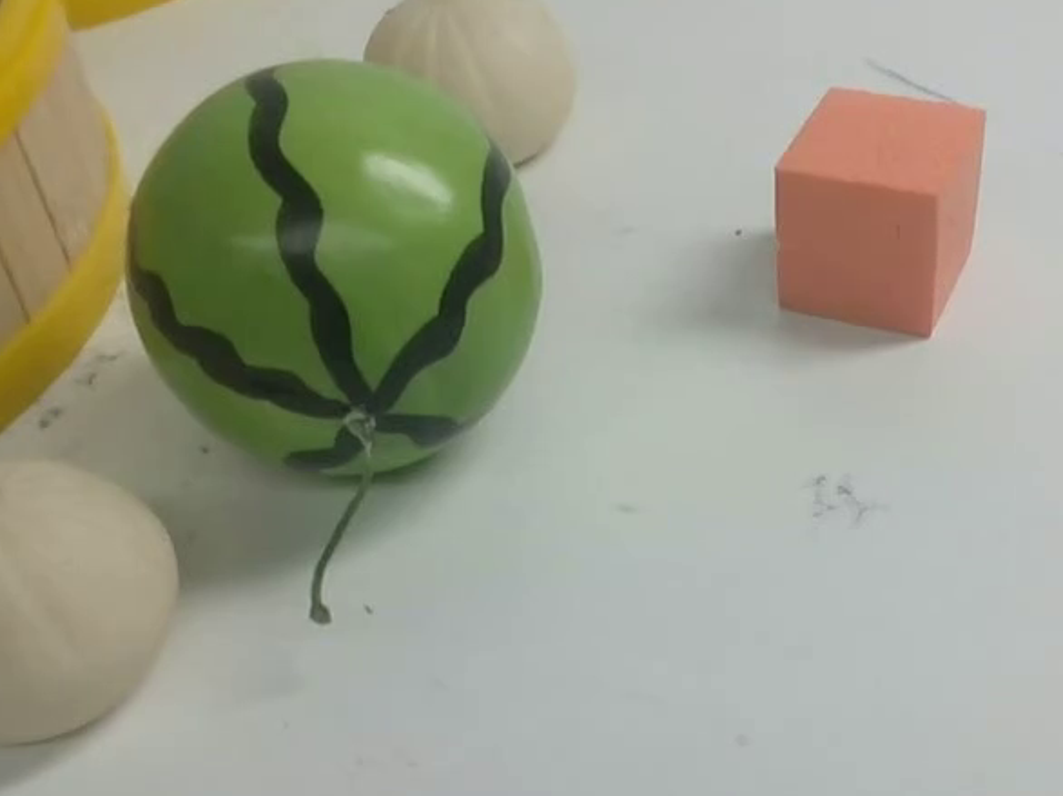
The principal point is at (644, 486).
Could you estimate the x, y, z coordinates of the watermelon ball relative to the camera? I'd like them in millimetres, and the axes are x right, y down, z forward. (-52, -40, 271)
